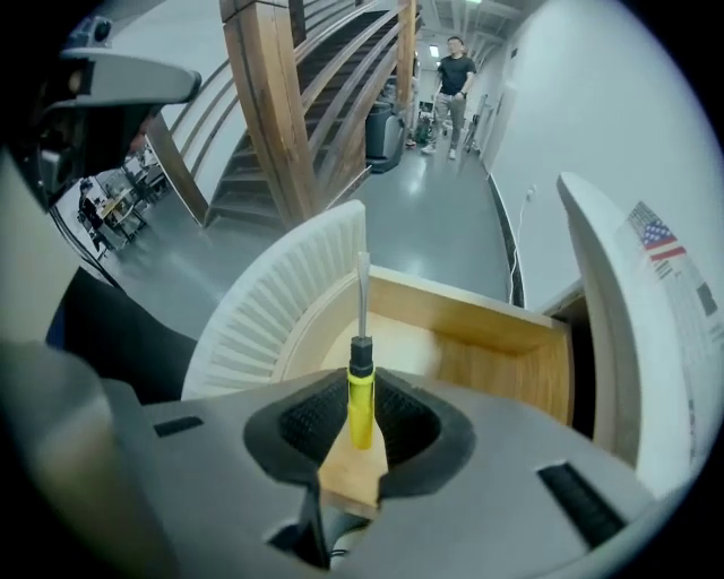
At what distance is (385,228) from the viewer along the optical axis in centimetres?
114.4

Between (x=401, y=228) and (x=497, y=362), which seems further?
(x=401, y=228)

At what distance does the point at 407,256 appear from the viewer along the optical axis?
1.012 m

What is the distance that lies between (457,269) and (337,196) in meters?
0.991

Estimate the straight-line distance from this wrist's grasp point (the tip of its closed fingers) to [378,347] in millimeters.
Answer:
142

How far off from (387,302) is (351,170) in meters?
1.405

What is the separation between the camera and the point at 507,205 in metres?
1.108

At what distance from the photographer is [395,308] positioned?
23.0 centimetres

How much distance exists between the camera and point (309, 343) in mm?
171

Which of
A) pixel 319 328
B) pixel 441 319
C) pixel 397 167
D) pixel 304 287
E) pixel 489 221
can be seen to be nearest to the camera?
pixel 304 287

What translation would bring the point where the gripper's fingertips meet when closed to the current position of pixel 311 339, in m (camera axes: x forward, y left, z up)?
(0.067, 0.048, -0.003)

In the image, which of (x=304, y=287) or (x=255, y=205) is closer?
(x=304, y=287)

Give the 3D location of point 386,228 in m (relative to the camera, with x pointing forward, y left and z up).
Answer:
(1.144, -0.162, 0.404)

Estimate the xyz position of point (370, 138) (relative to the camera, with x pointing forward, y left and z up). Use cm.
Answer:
(128.7, -6.9, 137.7)

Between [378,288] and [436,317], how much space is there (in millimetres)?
85

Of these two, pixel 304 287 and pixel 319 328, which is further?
pixel 319 328

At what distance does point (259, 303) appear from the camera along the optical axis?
0.356ft

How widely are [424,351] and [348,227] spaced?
0.200 meters

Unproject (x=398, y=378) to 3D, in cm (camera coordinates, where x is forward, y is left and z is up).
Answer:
(9.2, -2.1, -5.3)

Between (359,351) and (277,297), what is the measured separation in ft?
0.244

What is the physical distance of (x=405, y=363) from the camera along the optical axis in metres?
0.226

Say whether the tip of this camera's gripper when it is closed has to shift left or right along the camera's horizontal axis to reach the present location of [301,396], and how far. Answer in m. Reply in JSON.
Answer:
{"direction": "left", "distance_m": 0.021}

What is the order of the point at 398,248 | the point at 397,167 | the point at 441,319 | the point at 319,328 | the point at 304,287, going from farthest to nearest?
the point at 397,167, the point at 398,248, the point at 441,319, the point at 319,328, the point at 304,287

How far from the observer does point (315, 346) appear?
0.186 meters

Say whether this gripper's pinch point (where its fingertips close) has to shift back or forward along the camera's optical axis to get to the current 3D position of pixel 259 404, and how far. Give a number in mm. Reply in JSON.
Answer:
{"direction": "back", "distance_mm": 50}

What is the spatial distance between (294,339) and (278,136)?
65.2 cm

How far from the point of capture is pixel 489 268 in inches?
37.08
